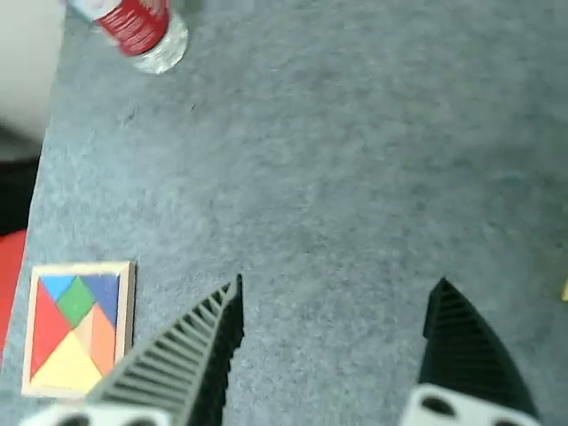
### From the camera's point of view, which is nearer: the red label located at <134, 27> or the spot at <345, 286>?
spot at <345, 286>

